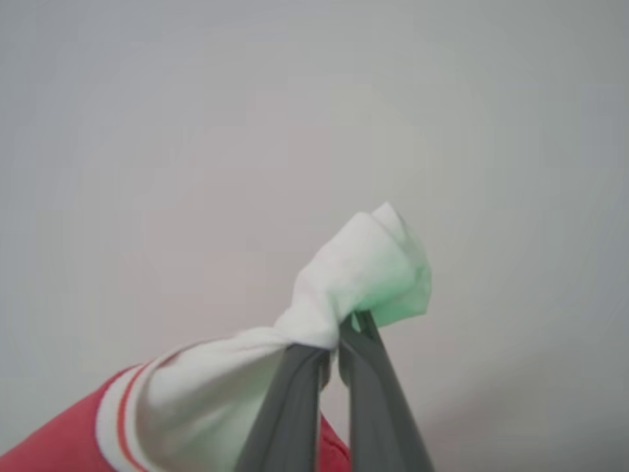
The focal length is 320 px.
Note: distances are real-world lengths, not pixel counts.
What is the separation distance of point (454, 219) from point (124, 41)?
0.334 m

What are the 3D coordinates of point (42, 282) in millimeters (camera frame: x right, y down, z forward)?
(-307, 52, 372)

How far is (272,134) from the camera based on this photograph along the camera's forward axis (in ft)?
0.972

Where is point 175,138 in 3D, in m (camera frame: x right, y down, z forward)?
(-0.131, -0.092, 0.312)

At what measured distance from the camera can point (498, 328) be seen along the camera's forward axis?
0.879ft

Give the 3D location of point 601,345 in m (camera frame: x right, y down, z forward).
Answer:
(0.239, 0.091, 0.254)

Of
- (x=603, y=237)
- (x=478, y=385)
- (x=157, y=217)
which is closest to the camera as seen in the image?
(x=603, y=237)

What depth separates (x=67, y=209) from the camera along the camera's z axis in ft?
1.139

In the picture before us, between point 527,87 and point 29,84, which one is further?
point 29,84

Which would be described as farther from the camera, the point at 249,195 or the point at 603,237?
the point at 249,195

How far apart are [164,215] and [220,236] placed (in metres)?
0.063

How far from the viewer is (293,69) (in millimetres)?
283

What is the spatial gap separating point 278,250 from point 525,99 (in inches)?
9.55

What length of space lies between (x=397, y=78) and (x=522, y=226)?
0.517ft

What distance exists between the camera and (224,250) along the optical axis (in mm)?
324

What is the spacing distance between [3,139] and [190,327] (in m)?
0.276

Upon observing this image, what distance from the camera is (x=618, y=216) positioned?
22.4 cm

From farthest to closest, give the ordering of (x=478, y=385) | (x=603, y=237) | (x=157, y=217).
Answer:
(x=157, y=217), (x=478, y=385), (x=603, y=237)

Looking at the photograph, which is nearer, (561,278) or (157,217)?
(561,278)

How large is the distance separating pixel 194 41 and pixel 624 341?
1.470 feet

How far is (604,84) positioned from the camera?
22.9cm

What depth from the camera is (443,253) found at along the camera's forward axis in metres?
0.260
